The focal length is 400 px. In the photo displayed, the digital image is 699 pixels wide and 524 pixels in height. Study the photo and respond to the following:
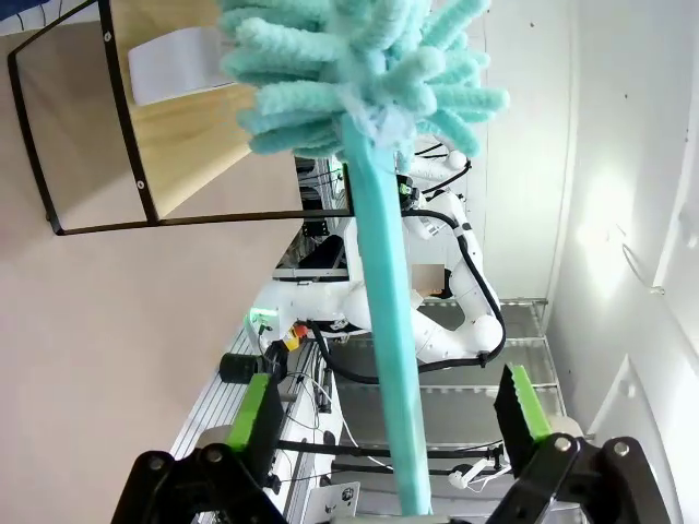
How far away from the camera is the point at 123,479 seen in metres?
0.42

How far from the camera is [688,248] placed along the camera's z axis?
60.39 inches

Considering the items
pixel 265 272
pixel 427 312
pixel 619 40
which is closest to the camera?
pixel 265 272

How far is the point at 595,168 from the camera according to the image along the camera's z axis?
8.745 ft

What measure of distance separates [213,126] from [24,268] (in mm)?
250

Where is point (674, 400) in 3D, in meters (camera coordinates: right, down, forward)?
(1.773, 0.722, 1.565)

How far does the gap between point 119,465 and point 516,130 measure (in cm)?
362.3

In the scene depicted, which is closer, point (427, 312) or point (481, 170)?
point (481, 170)

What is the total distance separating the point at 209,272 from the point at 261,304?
424 millimetres

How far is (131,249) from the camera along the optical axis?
474 mm

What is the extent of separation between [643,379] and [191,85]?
270.6 cm

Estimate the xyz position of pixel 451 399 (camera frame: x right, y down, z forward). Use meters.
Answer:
(0.878, 1.140, 3.264)

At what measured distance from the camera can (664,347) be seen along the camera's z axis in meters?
1.74

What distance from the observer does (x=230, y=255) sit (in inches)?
29.76

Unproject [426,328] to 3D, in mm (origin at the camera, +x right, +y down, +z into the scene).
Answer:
(199, 157, 1027)

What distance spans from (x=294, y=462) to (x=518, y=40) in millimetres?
3382

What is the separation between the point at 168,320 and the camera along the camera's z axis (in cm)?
55.5

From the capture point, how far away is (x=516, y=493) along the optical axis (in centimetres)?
7.3

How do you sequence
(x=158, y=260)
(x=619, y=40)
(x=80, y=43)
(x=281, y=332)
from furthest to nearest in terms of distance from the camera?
(x=619, y=40) > (x=281, y=332) > (x=158, y=260) > (x=80, y=43)

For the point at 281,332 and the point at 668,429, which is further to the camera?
the point at 668,429

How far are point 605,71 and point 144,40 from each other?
121.83 inches

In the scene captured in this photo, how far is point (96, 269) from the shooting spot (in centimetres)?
41.0

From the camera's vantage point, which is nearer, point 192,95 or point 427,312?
point 192,95
